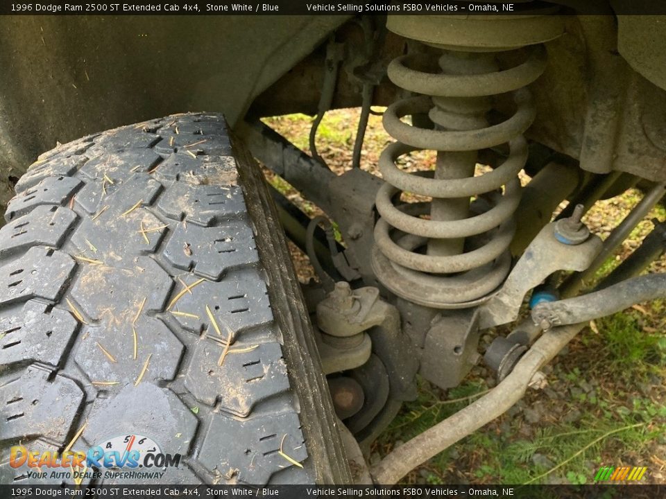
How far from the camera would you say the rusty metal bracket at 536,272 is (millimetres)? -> Close to 1013 mm.
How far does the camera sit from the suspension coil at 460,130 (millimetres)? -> Close to 998 mm.
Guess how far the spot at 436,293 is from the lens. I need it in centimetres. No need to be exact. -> That's 106 cm.
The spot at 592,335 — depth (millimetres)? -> Approximately 1474 mm.
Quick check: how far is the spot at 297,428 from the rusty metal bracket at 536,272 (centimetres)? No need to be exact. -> 36 cm
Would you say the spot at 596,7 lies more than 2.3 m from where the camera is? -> no
